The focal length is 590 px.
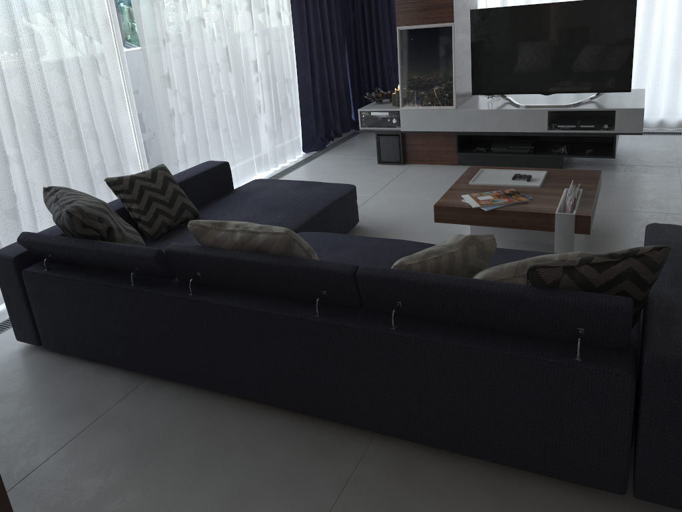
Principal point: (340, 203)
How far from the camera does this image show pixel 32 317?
2749 millimetres

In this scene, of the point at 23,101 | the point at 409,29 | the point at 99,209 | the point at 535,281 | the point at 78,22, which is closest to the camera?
the point at 535,281

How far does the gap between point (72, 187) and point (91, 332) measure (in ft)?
4.73

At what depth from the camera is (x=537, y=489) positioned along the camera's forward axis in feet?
5.83

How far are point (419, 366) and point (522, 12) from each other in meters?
3.67

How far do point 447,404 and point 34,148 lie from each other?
2791 mm

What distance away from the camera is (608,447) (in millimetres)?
1651

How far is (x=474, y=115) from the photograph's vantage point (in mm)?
4897

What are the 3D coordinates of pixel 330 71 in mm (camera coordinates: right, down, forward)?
(-112, -1439, 6398)

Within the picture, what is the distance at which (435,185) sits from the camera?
4.68 metres

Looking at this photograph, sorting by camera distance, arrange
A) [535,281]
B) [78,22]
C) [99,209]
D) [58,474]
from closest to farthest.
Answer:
1. [535,281]
2. [58,474]
3. [99,209]
4. [78,22]

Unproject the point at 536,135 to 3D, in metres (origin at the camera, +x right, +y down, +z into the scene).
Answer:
(1.57, -0.55, 4.73)

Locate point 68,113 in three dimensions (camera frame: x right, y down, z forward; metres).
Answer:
(-1.66, -0.55, 3.59)

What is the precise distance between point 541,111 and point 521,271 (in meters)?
3.12

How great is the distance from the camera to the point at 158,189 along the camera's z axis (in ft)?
10.7

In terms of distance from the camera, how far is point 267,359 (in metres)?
2.14

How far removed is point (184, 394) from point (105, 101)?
219 cm

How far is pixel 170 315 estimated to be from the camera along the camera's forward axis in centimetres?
229

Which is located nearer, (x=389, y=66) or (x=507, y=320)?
(x=507, y=320)

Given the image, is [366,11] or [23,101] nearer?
[23,101]

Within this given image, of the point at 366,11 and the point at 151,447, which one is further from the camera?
the point at 366,11

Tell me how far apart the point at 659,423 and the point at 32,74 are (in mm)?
3464

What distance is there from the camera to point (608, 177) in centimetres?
447
